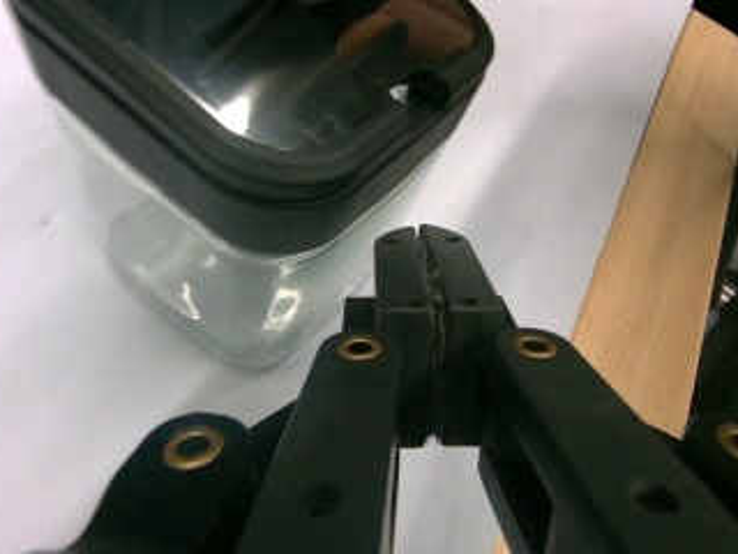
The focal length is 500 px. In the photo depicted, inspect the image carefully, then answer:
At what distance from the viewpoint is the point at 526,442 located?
0.200 ft

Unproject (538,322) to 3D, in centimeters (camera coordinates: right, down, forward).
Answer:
(6.2, 1.7, 18.2)

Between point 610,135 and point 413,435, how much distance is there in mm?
233

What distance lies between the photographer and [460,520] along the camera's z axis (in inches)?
5.52

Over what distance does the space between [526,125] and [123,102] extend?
8.04 inches

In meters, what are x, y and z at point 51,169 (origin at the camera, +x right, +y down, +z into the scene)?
(-0.100, -0.034, 0.160)

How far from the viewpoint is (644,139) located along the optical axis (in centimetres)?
26.6

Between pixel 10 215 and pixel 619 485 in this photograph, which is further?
pixel 10 215

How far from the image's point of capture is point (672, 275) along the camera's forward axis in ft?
0.715

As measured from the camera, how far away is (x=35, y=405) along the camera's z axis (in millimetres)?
126

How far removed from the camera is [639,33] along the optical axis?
12.72 inches

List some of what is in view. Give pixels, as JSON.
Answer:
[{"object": "lid", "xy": [273, 139]}]

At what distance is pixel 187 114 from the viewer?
74mm

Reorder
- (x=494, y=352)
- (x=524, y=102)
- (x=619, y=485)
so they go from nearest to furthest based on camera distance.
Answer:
(x=619, y=485) < (x=494, y=352) < (x=524, y=102)

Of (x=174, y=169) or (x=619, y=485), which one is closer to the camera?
(x=619, y=485)

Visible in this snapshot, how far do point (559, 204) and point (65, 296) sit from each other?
0.189 meters

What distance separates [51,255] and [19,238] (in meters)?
0.010

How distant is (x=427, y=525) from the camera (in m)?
0.137
